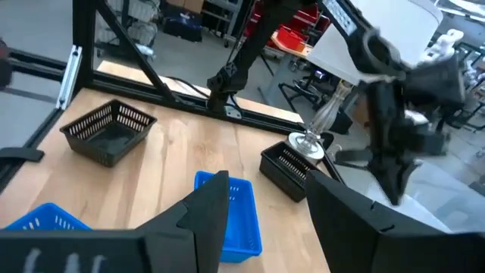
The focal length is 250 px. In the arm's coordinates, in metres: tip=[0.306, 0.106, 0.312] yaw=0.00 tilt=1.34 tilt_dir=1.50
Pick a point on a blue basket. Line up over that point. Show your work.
Blue basket: pixel (239, 226)
Spot straight below the gripper: below the picture
Gap right in the picture ≈ 0.081 m
Gap up in the picture ≈ 0.207 m
Picture right, in the arm's axes = (cos(yaw), sin(yaw)) = (cos(0.00), sin(0.00)) = (1.000, 0.000)
Picture up, in the arm's axes = (-sin(yaw), cos(yaw)) = (0.000, 1.000)
Move = gap right × picture right + gap up × picture up = 0.081 × (1.000, 0.000) + 0.207 × (0.000, 1.000) = (0.081, 0.207) m
New position = tip + move = (0.306, 0.106) + (0.081, 0.207) = (0.387, 0.313) m
Distance to move = √(0.081² + 0.207²) = 0.222 m
Lined up before moving (within 0.02 m)? 0.222 ≥ 0.02, so no
